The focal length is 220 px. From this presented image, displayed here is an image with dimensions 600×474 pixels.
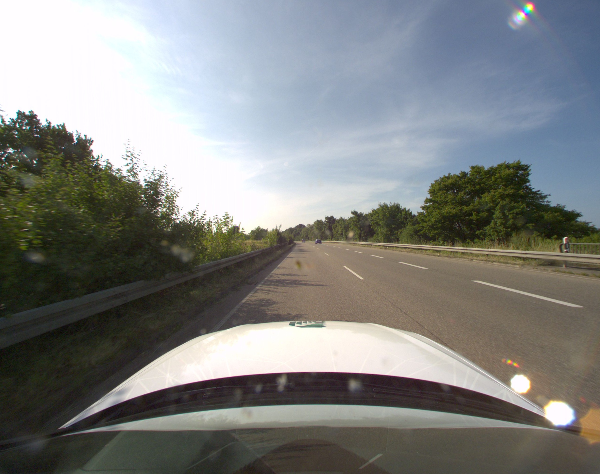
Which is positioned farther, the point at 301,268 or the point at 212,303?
the point at 301,268

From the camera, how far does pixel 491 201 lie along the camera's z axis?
20.7m

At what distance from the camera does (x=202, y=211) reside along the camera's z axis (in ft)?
17.7

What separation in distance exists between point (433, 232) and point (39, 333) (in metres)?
26.4

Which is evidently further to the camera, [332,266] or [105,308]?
[332,266]

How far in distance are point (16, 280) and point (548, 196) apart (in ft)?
119

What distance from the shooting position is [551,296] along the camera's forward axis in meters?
5.65

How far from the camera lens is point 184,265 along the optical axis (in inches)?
200

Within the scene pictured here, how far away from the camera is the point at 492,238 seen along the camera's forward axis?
19.0 metres

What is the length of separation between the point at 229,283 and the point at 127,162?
412 cm

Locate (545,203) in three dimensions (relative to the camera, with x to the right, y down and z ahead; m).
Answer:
(25.96, -3.43, 24.20)

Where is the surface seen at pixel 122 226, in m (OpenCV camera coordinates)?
(-3.14, -0.15, 3.87)

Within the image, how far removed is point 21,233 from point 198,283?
4390 millimetres

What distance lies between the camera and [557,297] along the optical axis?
18.5 ft

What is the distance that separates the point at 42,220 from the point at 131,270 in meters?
1.44

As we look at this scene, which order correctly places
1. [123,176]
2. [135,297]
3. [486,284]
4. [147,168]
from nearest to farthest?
[135,297] → [123,176] → [147,168] → [486,284]

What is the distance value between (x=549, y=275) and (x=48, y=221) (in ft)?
44.1

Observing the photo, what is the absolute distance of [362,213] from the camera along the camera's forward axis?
50015 millimetres

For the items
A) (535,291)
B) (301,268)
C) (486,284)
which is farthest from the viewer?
(301,268)

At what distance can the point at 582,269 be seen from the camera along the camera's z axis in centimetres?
898

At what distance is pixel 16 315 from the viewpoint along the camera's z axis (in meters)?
2.36

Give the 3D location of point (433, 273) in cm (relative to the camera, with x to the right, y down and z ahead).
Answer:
(545, 157, 947)
